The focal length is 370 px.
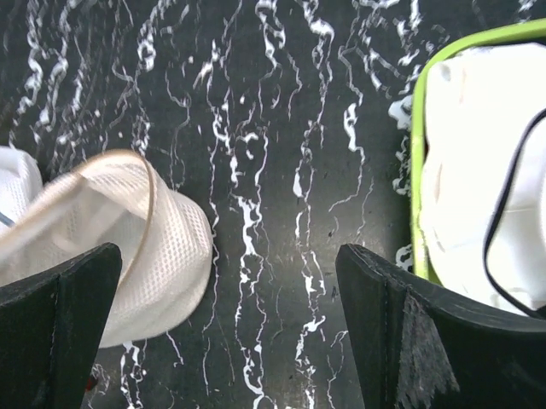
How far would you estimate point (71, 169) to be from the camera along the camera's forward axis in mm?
438

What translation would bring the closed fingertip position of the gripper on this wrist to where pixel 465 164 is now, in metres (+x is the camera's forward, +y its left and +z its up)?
(0.126, -0.156, 0.048)

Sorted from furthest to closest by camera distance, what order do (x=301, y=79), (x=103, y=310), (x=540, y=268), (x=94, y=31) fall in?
(x=94, y=31) → (x=301, y=79) → (x=540, y=268) → (x=103, y=310)

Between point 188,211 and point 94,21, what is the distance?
0.336 metres

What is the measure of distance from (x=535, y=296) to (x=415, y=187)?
0.345ft

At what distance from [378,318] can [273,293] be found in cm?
26.5

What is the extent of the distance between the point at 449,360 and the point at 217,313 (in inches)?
12.61

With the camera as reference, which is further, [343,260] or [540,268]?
[540,268]

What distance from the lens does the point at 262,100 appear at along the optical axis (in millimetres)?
416

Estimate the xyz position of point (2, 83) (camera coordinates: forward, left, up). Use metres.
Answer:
(0.489, 0.378, 0.169)

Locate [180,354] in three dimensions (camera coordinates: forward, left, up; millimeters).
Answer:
(366, 94, -152)

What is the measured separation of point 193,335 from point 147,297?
0.337 feet

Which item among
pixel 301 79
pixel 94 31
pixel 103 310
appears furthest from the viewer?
pixel 94 31

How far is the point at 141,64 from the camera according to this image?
0.457 metres

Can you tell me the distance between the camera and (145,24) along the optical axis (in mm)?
470

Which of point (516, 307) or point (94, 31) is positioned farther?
point (94, 31)

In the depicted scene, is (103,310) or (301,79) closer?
(103,310)

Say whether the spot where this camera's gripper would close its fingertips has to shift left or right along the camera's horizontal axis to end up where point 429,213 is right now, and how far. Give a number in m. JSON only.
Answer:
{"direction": "right", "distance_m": 0.132}

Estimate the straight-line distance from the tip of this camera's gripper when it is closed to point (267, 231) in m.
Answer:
0.233

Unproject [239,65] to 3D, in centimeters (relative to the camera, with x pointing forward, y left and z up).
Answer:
(43.2, 4.0, 16.3)

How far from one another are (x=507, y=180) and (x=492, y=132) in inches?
2.75

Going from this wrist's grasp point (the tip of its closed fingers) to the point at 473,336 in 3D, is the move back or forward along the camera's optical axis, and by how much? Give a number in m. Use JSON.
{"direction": "back", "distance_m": 0.082}

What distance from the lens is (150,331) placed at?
34.2 centimetres

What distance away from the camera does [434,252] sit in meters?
0.275

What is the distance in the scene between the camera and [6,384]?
7.1 centimetres

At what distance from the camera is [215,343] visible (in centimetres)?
36.3

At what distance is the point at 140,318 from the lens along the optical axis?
0.993ft
